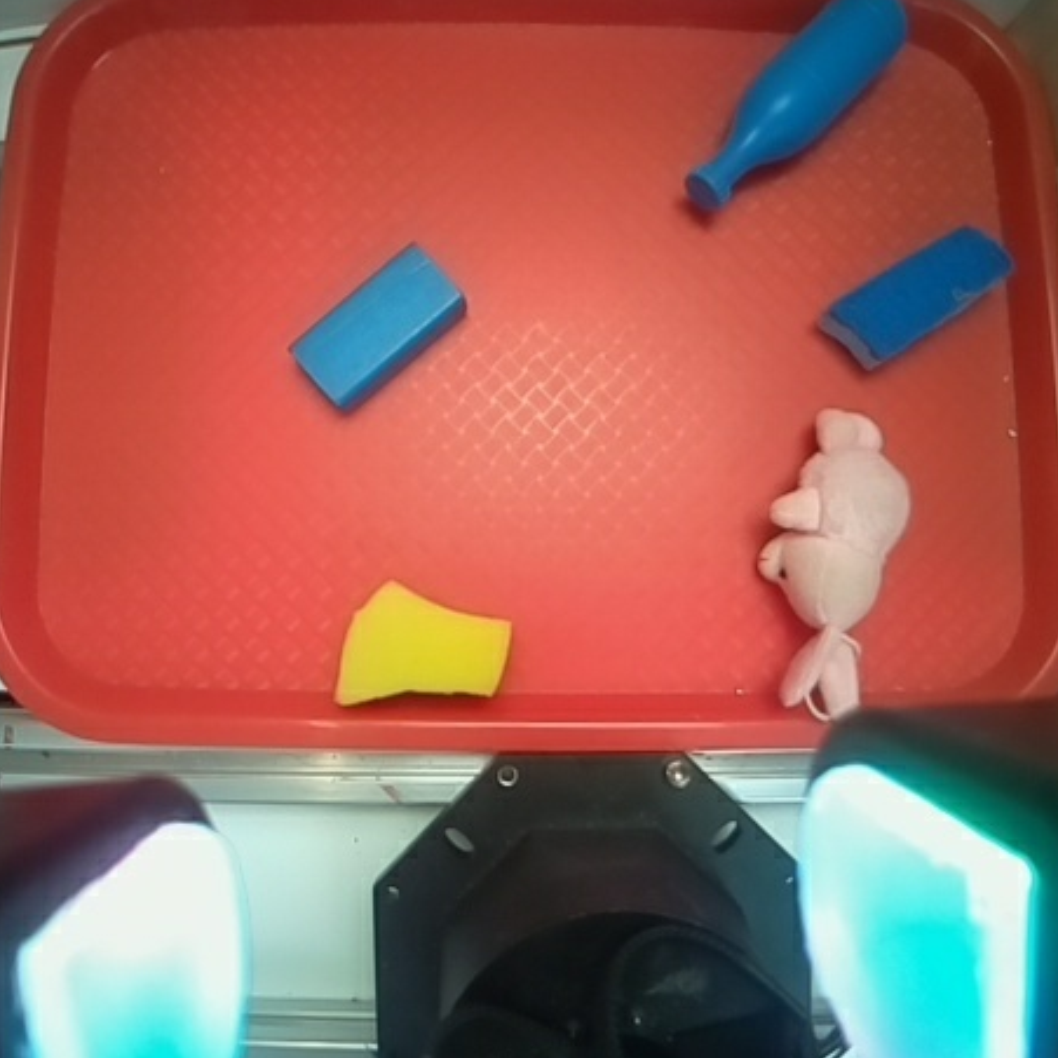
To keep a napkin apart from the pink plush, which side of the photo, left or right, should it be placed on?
left
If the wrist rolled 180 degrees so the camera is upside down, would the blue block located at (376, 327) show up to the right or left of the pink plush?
right
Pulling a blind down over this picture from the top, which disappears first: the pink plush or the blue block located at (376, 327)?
the blue block
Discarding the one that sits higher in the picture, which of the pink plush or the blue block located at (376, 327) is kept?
the pink plush
